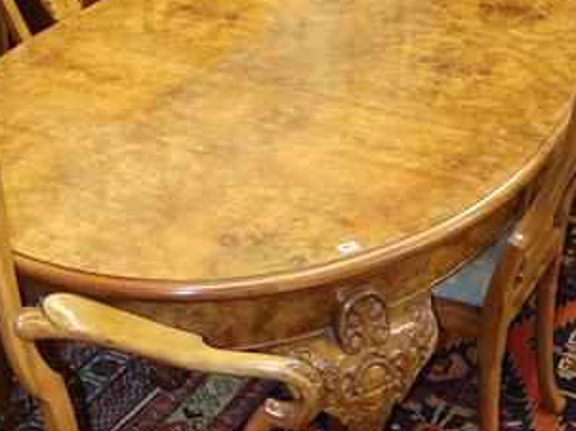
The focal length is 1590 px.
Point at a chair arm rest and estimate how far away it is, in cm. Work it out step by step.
Pixel: (164, 346)
Edge pixels: (20, 311), (317, 391)
Size in pixels = √((317 - 20)² + (391 - 311)²) = 308 px
True size ≈ 40.5 cm
Distance from the camera = focal length × true size / size in pixels = 1590 × 40.5 / 308 = 209.1 cm
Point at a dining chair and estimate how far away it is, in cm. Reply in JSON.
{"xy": [540, 239], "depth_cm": 256.3}
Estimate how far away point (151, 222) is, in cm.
229.2
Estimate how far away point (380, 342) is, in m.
2.314
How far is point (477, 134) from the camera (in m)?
2.503
